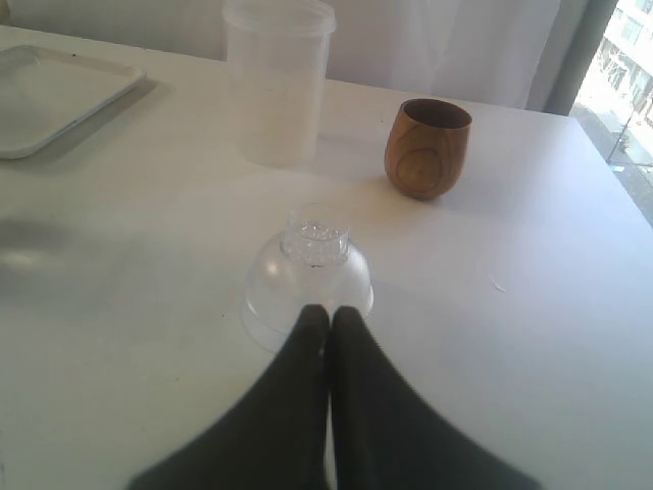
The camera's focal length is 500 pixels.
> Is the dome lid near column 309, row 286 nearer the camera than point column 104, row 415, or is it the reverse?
Point column 104, row 415
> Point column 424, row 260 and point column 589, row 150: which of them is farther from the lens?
Point column 589, row 150
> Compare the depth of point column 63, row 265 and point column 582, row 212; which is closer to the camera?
Point column 63, row 265
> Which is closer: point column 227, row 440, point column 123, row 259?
Point column 227, row 440
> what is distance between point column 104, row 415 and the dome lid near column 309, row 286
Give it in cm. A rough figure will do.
Roughly 14 cm
